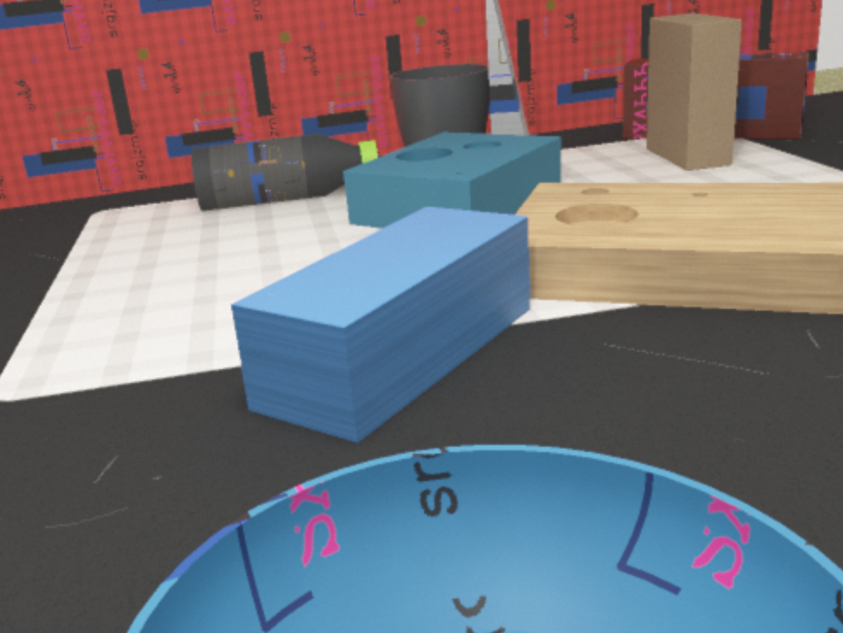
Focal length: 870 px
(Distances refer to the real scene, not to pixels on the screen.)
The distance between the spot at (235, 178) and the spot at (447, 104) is 7.6 in.
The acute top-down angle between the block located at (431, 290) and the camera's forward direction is 35 degrees.
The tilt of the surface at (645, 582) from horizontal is 56 degrees.
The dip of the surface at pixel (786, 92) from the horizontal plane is 90 degrees.
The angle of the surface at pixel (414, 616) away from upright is 46 degrees.
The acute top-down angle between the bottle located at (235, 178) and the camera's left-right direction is 9 degrees.
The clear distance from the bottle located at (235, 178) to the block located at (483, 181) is 1.2 in.
